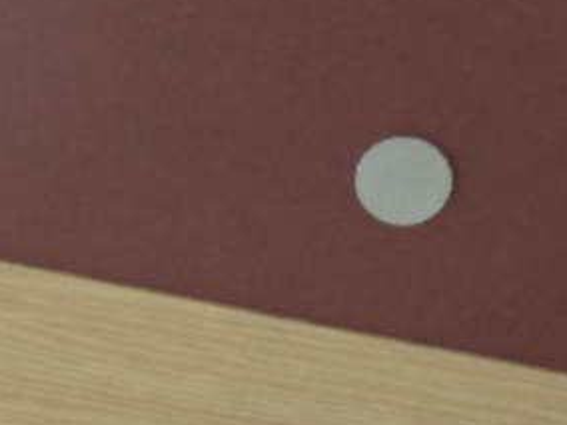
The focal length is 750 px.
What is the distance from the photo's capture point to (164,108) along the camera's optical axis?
203mm

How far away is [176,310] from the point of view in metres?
0.23

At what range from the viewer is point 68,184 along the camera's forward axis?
217mm

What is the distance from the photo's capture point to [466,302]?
0.22m

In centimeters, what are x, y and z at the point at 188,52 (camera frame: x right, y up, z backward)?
(-2.3, 3.9, -19.5)

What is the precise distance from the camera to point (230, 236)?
218 millimetres

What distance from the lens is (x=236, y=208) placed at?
0.21m

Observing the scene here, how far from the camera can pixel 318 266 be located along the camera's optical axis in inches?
8.60

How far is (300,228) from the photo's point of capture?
0.21 meters

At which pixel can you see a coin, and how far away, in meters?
[404,180], 0.200 meters
